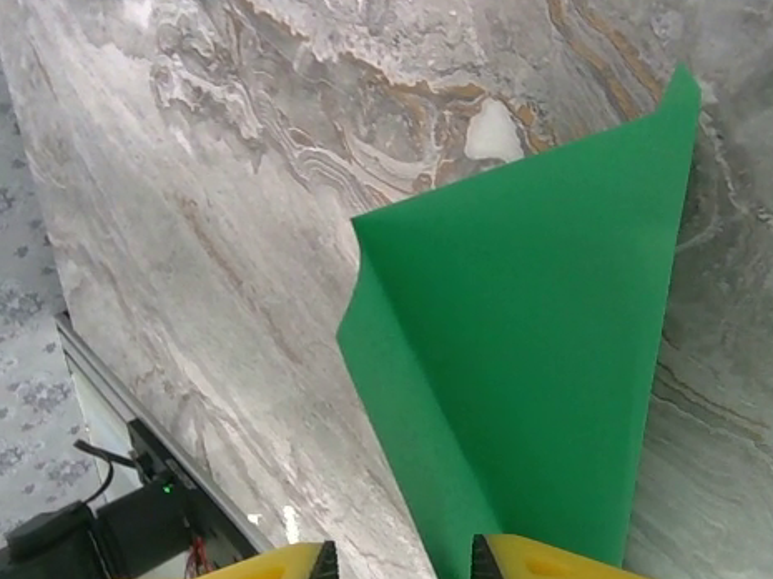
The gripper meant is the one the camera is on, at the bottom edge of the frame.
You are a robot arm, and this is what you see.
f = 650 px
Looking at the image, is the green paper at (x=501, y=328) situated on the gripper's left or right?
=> right
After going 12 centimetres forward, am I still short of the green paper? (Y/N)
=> N
